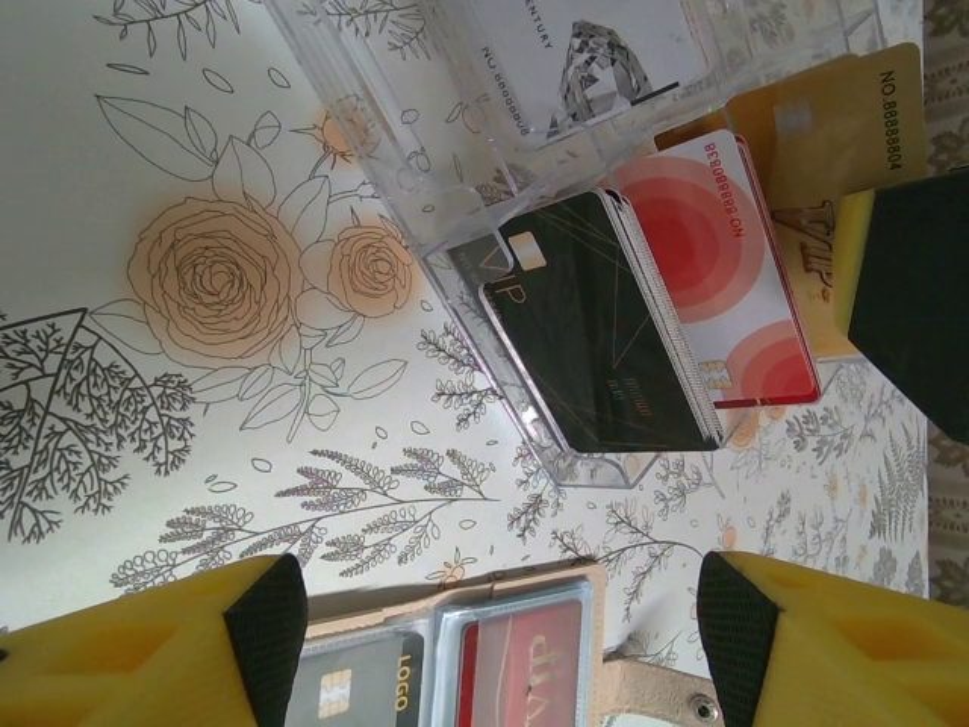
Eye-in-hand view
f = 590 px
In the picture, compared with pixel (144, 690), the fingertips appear higher.
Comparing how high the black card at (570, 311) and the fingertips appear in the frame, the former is higher.
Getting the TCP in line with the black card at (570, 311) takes 2.1 centimeters right and 1.1 centimeters up.
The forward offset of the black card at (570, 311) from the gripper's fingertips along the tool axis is 9.1 centimeters.
